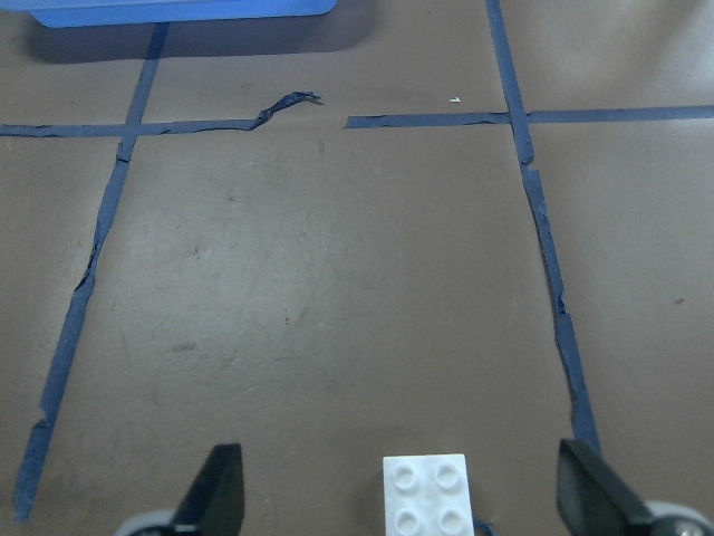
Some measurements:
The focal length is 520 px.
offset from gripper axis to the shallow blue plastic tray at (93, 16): 19.4 cm to the left, 20.7 cm up
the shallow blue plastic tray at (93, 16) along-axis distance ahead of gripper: 21.6 cm
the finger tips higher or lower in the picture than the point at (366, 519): higher
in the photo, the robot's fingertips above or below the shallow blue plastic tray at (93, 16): below
